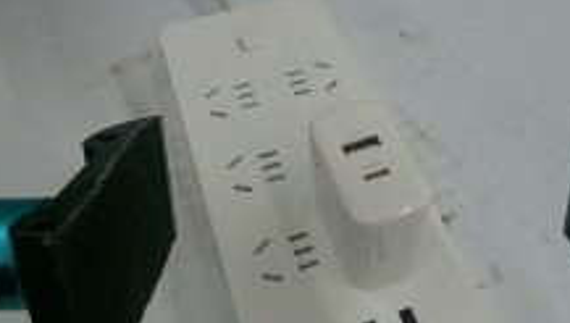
Let me know the depth of point (434, 122).
Options: 125 centimeters | 29 centimeters | 60 centimeters
29 centimeters

From where this photo was taken, how far away is point (35, 185)?
Options: 28 centimeters | 41 centimeters
28 centimeters

Camera-to-point (513, 137) range?
Options: 13 centimeters | 28 centimeters
28 centimeters

Work out how far point (555, 111) is from the camera's viewpoint.
Options: 29 centimeters | 57 centimeters
29 centimeters

Range to point (148, 53)?
Options: 33 centimeters | 55 centimeters
33 centimeters

